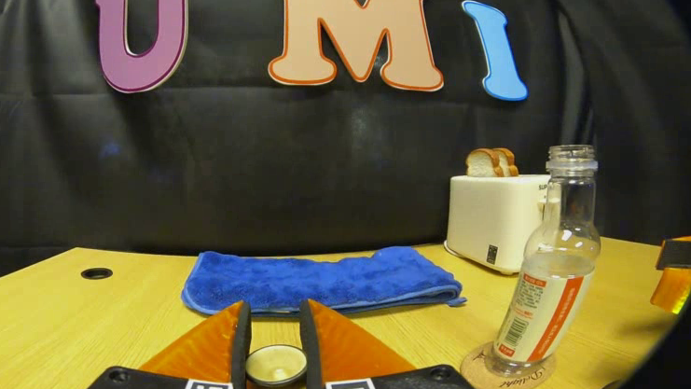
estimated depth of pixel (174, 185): 47.2 centimeters.
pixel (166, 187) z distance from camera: 47.0 centimeters.
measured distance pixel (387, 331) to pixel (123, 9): 70.6 centimeters.
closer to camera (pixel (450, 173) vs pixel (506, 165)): Pixel (506, 165).
